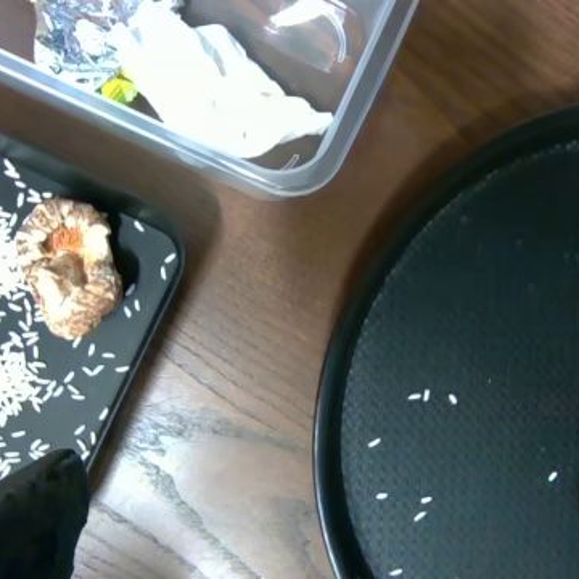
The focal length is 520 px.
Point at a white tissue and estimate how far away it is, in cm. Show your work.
Pixel: (219, 102)
Edge pixels: (177, 131), (243, 48)
Size in the image = sqrt((243 - 177)**2 + (131 - 48)**2) = 106 px
Real size ~ 5.1 cm
Distance from the camera = focal length * real size / size in the image = 520 * 5.1 / 106 = 25.0 cm
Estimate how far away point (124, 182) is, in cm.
26.3
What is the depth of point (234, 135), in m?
0.25
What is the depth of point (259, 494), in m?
0.27
